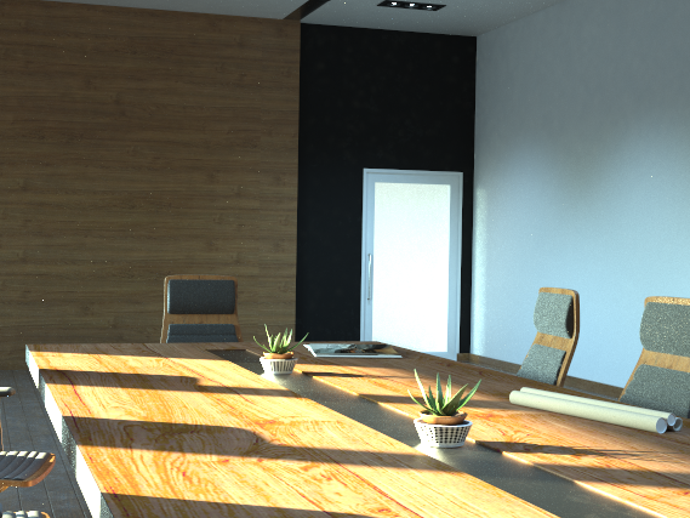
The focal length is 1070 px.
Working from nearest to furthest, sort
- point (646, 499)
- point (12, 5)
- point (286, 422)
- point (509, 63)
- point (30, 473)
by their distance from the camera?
point (646, 499) < point (286, 422) < point (30, 473) < point (12, 5) < point (509, 63)

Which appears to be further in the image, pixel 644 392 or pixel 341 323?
pixel 341 323

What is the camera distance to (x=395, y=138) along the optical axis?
39.6ft

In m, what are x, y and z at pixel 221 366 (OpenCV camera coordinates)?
(-0.50, 0.43, 4.28)

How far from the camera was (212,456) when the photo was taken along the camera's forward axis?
2460mm

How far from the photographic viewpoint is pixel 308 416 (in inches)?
121

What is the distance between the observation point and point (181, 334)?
223 inches

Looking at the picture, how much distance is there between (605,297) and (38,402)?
16.6 feet

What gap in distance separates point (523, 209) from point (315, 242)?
2.25m

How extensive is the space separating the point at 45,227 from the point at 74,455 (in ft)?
27.8

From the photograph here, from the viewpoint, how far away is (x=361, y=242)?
11942 millimetres

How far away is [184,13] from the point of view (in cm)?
1115

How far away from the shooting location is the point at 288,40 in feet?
37.8

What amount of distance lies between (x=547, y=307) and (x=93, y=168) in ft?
23.2

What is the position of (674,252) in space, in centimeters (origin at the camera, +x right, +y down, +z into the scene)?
(268, -5, 889)

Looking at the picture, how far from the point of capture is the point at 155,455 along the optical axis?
2.45m

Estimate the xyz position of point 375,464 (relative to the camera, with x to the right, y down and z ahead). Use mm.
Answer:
(68, 463, 2428)

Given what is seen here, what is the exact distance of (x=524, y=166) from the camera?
37.0 ft

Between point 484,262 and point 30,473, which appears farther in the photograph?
point 484,262

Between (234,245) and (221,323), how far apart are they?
18.5 ft

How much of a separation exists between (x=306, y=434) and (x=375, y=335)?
30.5 ft

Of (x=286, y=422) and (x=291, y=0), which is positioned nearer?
(x=286, y=422)

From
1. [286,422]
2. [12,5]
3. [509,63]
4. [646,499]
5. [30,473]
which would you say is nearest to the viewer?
[646,499]
